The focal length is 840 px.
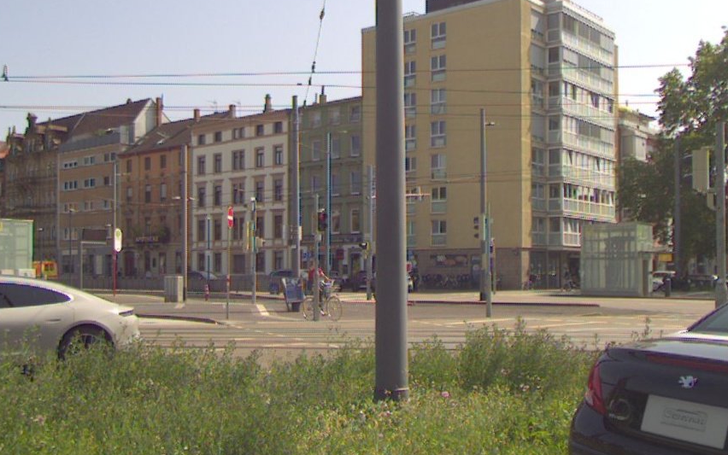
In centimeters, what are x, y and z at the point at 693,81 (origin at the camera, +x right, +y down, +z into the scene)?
(2583, -1102, 7002)

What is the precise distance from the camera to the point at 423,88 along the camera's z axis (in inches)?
2897

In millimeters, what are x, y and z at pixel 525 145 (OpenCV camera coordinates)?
(12839, -6298, 69673)

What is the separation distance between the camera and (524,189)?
227 feet

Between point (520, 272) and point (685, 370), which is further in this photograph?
point (520, 272)

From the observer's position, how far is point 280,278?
3093cm

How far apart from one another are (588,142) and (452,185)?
13.7 m

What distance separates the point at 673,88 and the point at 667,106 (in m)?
2.89

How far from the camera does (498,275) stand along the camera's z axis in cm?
6880

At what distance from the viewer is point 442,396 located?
693 cm

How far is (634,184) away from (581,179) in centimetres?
667

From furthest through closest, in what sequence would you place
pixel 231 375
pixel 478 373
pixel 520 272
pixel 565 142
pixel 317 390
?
pixel 565 142 > pixel 520 272 > pixel 478 373 > pixel 317 390 > pixel 231 375

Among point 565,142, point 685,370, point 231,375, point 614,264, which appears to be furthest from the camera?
point 565,142

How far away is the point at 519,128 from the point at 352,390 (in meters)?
62.9

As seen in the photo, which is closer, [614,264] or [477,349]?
[477,349]

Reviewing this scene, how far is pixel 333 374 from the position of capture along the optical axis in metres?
7.39

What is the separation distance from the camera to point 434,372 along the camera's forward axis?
8.57m

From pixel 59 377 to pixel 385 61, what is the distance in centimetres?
383

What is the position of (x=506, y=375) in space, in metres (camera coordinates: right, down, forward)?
(1.41, 1.43, 8.63)

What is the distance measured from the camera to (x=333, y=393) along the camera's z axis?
757 cm

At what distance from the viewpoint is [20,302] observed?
10579 millimetres

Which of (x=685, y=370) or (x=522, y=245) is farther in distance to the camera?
(x=522, y=245)

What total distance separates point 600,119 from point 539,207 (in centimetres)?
1216
